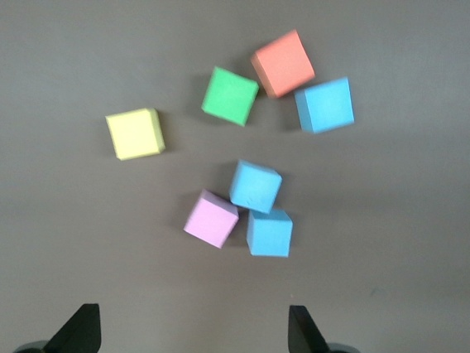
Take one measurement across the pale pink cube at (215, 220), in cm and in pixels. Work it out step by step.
Real size ≈ 6.9 cm
Opposite edges: (193, 209), (232, 229)
Size in the image = √((232 − 193)² + (229 − 209)²) = 44 px
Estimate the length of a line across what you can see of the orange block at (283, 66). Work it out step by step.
Real size ≈ 6.9 cm
Opposite edges: (271, 42), (295, 88)
Size in the image = √((295 − 271)² + (88 − 42)²) = 52 px
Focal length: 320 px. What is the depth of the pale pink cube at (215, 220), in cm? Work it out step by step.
Depth = focal length × real size / size in the image = 320 × 6.9 / 44 = 50.2 cm
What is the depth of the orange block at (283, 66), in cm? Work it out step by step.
Depth = focal length × real size / size in the image = 320 × 6.9 / 52 = 42.5 cm
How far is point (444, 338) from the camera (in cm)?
64.1
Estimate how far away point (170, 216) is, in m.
0.563
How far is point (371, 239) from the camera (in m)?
0.580
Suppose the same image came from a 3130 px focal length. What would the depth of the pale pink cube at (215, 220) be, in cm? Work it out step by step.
Depth = focal length × real size / size in the image = 3130 × 6.9 / 44 = 490.8 cm
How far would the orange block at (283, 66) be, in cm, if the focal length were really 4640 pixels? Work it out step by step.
Depth = focal length × real size / size in the image = 4640 × 6.9 / 52 = 615.7 cm
